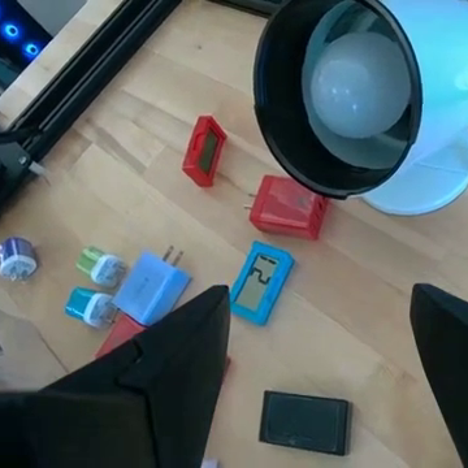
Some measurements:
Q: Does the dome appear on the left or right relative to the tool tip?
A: right
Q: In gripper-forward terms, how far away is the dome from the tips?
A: 14.6 cm
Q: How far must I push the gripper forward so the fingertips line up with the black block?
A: 13.1 cm
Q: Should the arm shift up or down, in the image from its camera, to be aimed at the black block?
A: down
